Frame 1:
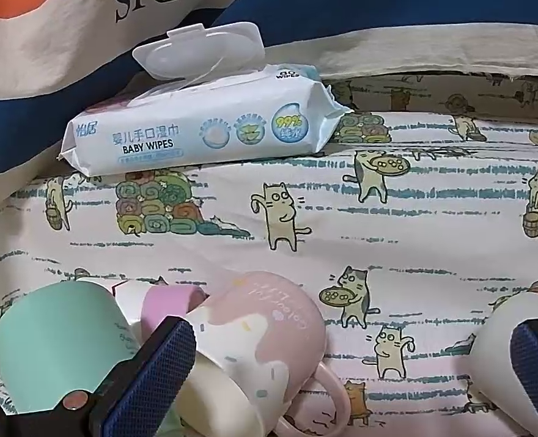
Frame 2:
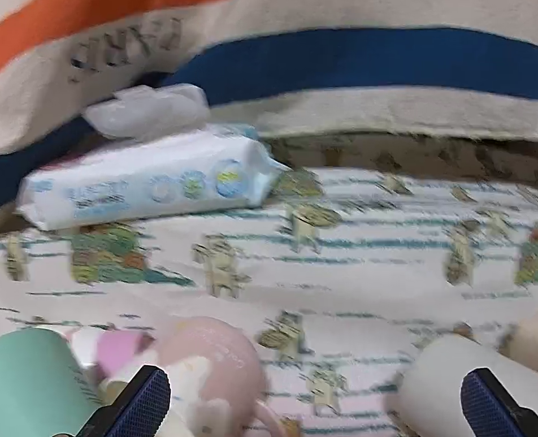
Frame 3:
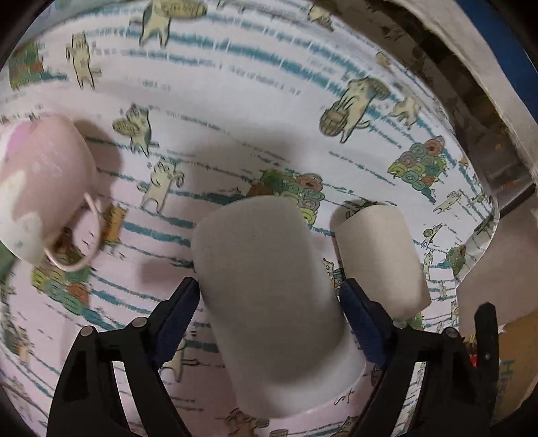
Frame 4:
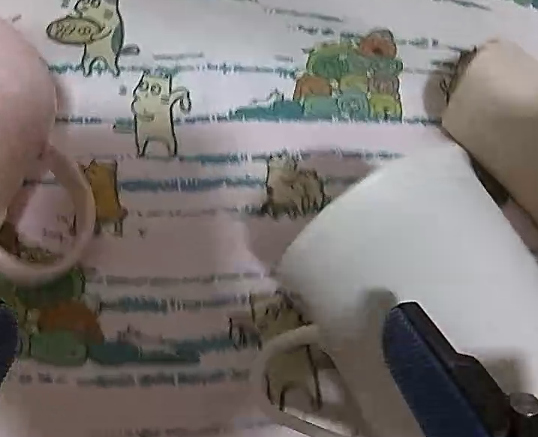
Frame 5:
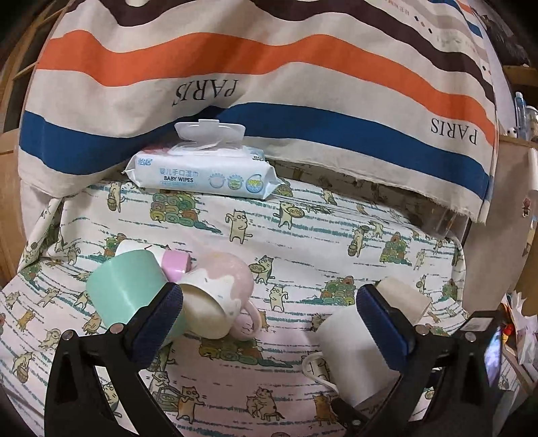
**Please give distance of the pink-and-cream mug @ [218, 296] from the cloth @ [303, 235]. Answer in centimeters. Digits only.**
15.9

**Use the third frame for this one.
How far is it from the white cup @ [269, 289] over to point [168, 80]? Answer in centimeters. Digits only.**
13.6

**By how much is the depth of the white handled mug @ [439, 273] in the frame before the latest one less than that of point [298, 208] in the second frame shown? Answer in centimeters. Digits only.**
13.5

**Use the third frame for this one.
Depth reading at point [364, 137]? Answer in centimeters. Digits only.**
13.0

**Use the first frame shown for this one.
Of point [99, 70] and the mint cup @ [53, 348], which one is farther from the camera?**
point [99, 70]

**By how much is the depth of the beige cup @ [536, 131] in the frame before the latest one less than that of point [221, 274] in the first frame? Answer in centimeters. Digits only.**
7.2

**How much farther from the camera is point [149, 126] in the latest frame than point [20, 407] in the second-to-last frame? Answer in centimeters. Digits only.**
7.8

